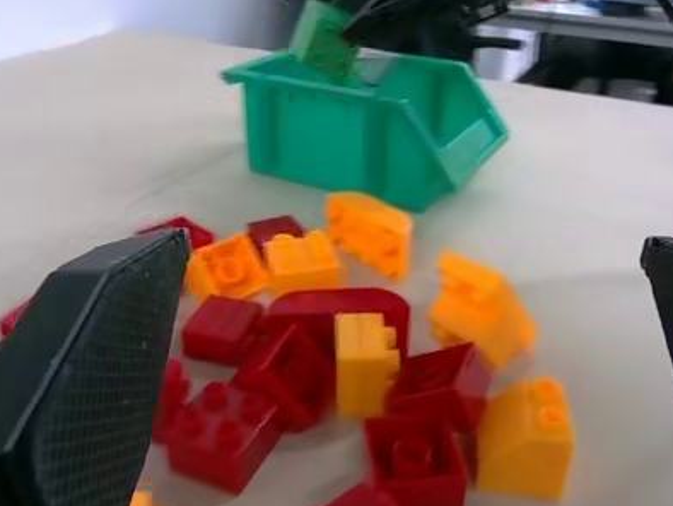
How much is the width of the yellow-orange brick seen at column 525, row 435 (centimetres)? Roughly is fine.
3 centimetres.

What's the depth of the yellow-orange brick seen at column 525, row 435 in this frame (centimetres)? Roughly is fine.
22 centimetres.

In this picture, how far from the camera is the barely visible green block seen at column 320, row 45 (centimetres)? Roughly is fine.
40 centimetres.

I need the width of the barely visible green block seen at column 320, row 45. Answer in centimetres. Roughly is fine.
4 centimetres.

